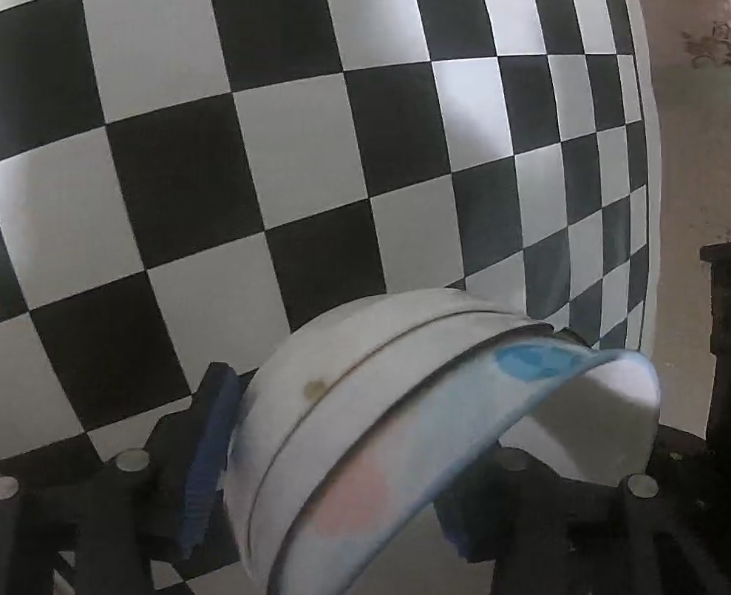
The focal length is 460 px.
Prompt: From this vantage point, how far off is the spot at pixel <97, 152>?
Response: Approximately 4.1 in

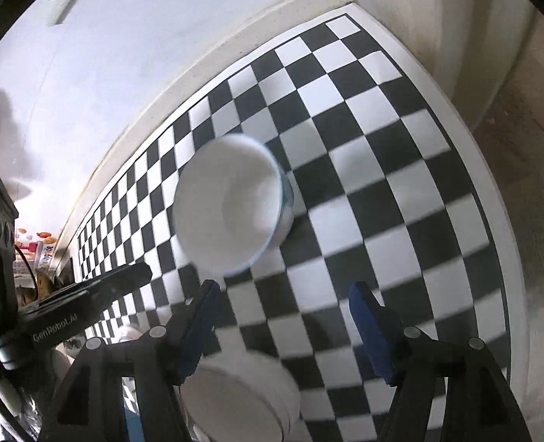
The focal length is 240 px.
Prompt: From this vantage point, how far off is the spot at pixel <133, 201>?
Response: Approximately 15.1 in

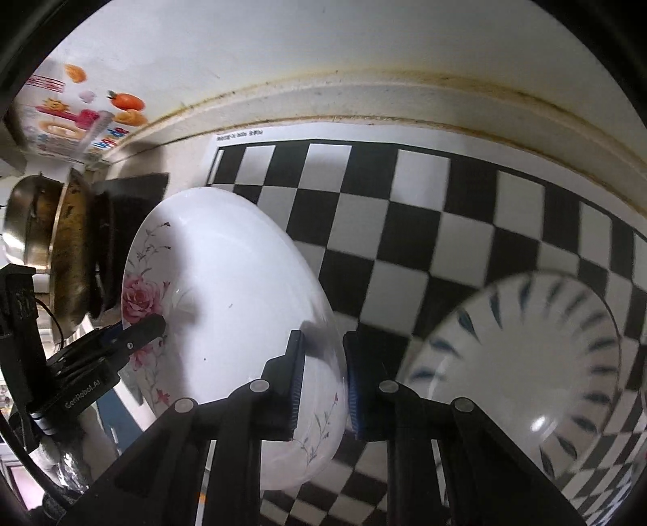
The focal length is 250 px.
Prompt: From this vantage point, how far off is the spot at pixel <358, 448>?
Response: Approximately 7.3 in

